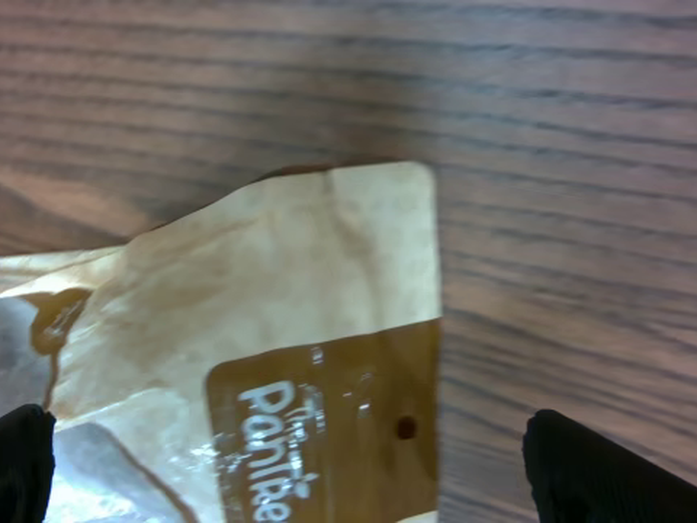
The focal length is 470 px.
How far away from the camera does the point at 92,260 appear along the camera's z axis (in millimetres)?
141

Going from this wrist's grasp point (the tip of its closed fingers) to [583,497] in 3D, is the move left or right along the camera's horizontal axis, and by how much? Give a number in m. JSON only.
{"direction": "right", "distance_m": 0.049}

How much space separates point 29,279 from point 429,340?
12.4 cm

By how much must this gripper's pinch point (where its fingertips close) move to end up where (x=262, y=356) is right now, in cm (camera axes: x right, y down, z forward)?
(-1.2, -1.0, 2.3)

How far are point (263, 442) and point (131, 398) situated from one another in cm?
3.6

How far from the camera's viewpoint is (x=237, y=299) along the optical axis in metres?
0.115

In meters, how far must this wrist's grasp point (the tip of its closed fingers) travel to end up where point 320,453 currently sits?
0.042

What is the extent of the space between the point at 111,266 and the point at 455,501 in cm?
13.5

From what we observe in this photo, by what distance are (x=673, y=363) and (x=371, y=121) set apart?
111 millimetres

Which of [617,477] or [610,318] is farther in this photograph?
[610,318]

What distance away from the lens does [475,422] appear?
15.3 centimetres

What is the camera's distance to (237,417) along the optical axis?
12.0 cm

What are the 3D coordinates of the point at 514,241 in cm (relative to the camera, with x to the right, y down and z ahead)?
(4.6, -0.6, 13.8)

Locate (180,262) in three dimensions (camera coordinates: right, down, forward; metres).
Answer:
(-0.044, 0.000, 0.119)

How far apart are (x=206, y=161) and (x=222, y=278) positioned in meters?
0.041

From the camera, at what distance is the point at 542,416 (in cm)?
9.5

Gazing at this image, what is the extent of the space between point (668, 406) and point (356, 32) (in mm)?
140

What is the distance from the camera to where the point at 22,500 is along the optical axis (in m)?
0.079

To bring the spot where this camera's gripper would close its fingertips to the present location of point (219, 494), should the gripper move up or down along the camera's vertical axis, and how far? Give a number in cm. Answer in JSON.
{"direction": "down", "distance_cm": 3.0}

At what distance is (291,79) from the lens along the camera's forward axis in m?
0.129

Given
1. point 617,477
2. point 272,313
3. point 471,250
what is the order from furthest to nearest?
point 471,250
point 272,313
point 617,477

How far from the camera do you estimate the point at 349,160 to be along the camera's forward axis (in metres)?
0.134

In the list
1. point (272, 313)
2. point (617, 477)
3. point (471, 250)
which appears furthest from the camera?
point (471, 250)

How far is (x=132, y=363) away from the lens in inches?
4.51

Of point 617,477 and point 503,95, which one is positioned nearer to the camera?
point 617,477

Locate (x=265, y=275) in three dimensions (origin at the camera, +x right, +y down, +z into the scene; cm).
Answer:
(-2.1, 0.3, 11.7)
